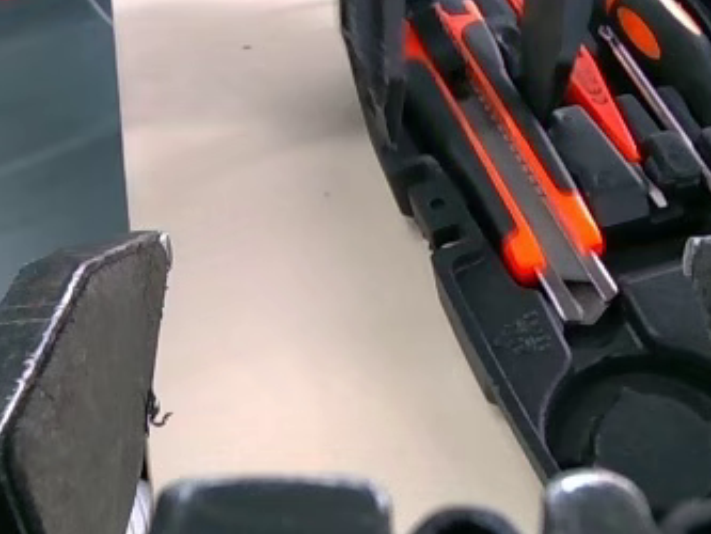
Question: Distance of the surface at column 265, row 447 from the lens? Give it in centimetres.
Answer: approx. 20.5 centimetres

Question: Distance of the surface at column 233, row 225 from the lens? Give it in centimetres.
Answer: approx. 25.7 centimetres

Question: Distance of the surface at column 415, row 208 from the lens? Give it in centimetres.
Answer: approx. 21.1 centimetres

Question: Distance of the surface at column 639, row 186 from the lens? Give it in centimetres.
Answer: approx. 20.5 centimetres

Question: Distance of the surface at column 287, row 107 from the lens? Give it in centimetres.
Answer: approx. 29.2 centimetres

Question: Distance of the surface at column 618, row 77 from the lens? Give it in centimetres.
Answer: approx. 24.0 centimetres

